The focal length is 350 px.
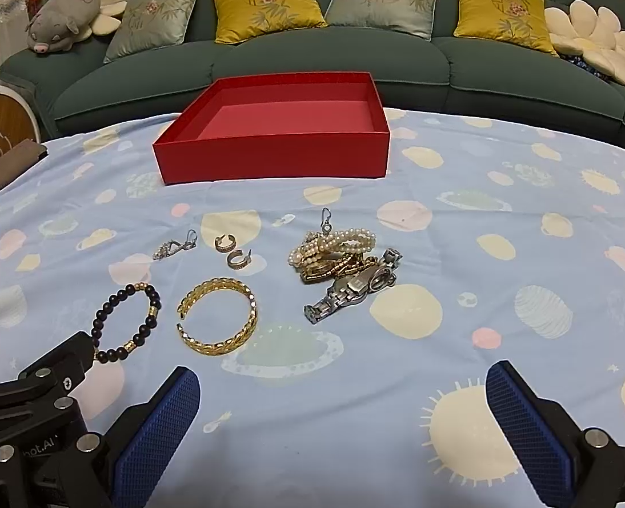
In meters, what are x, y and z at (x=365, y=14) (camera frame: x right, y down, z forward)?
(0.183, -0.909, 1.094)

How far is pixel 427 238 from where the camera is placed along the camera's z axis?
0.274m

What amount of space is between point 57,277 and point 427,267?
0.324 meters

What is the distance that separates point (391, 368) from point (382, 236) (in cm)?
11.8

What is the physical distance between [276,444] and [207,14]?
159.1 cm

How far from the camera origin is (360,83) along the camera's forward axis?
490 millimetres

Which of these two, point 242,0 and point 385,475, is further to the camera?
point 242,0

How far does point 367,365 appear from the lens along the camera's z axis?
19.7 centimetres

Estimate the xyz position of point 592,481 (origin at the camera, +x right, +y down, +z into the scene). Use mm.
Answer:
(56, 46, 42)

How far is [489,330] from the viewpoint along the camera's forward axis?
0.673ft

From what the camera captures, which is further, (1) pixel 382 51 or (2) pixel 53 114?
(2) pixel 53 114

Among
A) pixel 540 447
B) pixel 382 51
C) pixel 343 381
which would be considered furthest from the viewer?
pixel 382 51

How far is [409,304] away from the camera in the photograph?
227mm

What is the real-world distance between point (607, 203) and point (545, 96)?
756 mm

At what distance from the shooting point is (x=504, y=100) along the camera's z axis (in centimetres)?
85.7

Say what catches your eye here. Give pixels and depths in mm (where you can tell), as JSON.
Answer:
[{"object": "silver drop earring", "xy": [173, 246], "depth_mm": 287}, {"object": "empty red box", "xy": [276, 132]}, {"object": "silver watch", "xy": [353, 284], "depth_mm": 233}, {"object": "dark bead bracelet", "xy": [128, 314]}, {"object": "gold cuff bangle", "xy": [217, 314]}, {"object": "green sofa", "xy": [340, 57], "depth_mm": 900}]

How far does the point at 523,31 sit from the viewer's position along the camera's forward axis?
0.961m

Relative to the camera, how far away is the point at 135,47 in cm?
115.7
